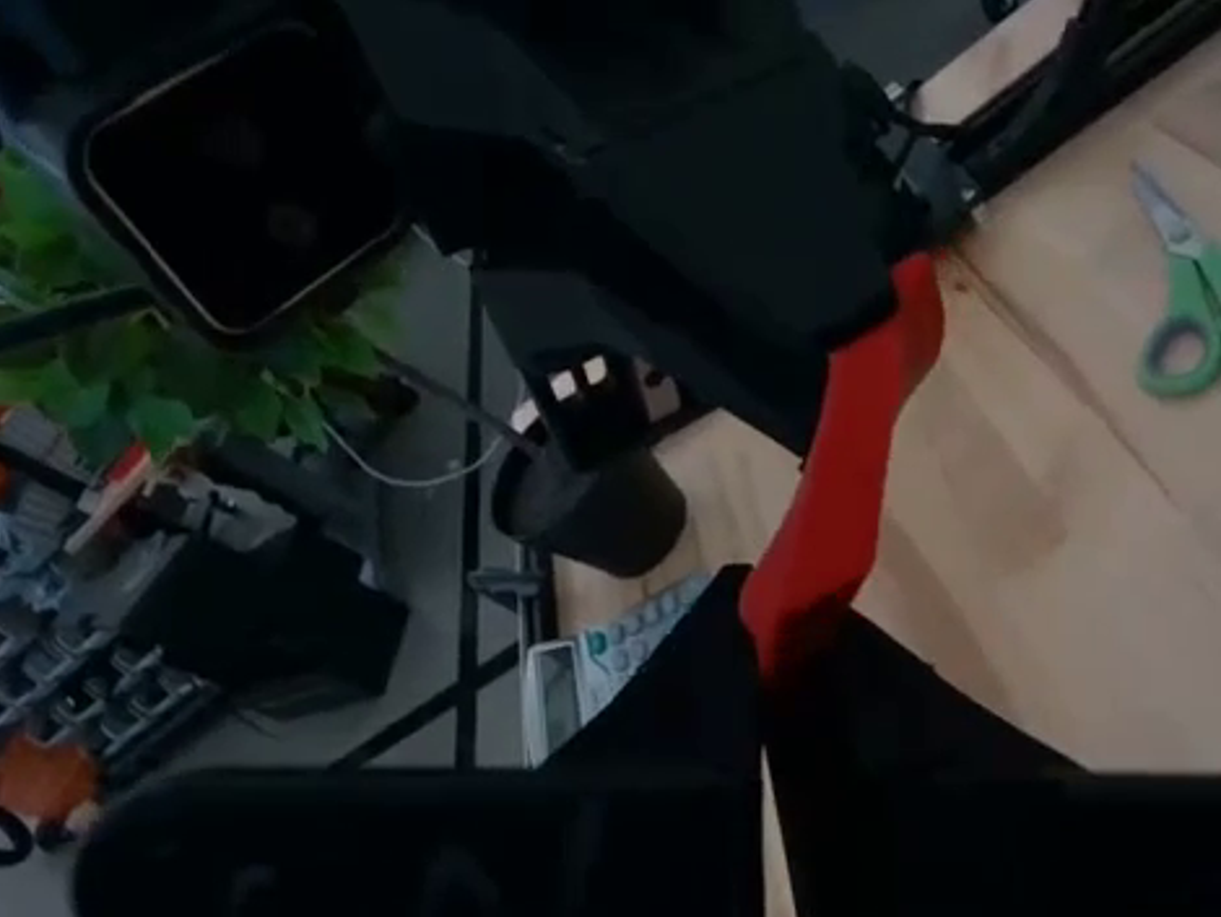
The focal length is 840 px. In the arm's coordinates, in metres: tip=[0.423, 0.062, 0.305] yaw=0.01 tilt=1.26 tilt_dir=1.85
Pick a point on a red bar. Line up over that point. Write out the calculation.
Red bar: at (775, 609)
Spot straight below the gripper: below the image
Error right in the image ≈ 0.011 m
Error up in the image ≈ -0.015 m (as if seen from straight overhead; perspective puts the point's pixel above the landing spot)
Image right, in the arm's axes = (cos(yaw), sin(yaw)) = (cos(0.01), sin(0.01)) = (1.000, 0.010)
Image up, in the arm's axes = (-sin(yaw), cos(yaw)) = (-0.010, 1.000)
Move = error right × image right + error up × image up = 0.011 × (1.000, 0.010) + (-0.015) × (-0.010, 1.000) = (0.011, -0.015) m
Goal = tip + move = (0.423, 0.062) + (0.011, -0.015) = (0.434, 0.047) m
Distance to move = √(0.011² + (-0.015)²) = 0.019 m
Lined up before moving (within 0.02 m)? 0.019 < 0.02, so yes
